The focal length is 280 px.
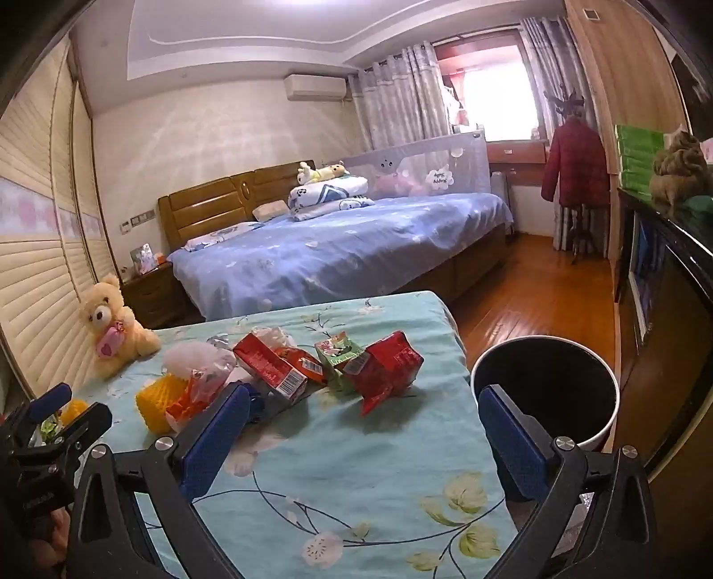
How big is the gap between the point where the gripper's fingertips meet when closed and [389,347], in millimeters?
157

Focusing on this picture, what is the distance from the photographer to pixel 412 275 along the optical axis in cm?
96.7

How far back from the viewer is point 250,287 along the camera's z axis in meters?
0.63

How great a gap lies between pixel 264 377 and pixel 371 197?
7.835 ft

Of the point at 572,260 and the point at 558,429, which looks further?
the point at 572,260

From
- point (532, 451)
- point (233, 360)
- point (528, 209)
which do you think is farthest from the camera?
point (528, 209)

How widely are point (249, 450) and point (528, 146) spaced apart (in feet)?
8.91

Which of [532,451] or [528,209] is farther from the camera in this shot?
[528,209]

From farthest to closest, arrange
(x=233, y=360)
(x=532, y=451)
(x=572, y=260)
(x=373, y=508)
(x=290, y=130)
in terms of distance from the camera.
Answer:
(x=290, y=130), (x=572, y=260), (x=233, y=360), (x=373, y=508), (x=532, y=451)

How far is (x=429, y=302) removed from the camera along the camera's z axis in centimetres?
46.3

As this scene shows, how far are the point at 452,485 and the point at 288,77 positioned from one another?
3456mm

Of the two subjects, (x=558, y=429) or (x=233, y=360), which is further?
(x=558, y=429)

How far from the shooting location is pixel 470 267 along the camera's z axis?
134.1 centimetres

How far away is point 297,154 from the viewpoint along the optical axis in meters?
2.61

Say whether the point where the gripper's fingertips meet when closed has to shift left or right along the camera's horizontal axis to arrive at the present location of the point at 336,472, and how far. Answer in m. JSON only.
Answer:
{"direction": "left", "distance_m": 0.024}

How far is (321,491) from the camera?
0.20 m

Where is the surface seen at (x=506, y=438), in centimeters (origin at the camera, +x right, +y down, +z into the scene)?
(5.3, 4.9, 8.3)

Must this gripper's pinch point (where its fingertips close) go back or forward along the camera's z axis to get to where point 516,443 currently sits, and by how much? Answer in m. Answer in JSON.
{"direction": "back", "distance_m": 0.054}

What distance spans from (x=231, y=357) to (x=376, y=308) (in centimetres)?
26.1

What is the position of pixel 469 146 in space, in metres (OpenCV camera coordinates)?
(0.753, -1.126, 1.593)

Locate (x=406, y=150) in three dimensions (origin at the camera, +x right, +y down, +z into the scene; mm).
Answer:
(366, -1274, 1977)

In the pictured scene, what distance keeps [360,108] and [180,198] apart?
7.515ft

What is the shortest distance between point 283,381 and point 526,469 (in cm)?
25.9

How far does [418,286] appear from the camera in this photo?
1.02m

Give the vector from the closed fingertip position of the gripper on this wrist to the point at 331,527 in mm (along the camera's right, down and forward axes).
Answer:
(-25, 136, 34)

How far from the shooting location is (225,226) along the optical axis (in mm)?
2208

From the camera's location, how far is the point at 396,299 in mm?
496
